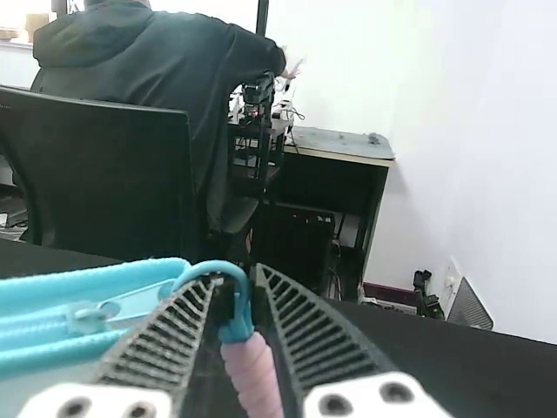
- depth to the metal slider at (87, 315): 0.4 feet
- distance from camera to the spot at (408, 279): 5.5 feet
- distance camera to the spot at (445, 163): 4.8 feet
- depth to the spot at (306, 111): 6.0 feet
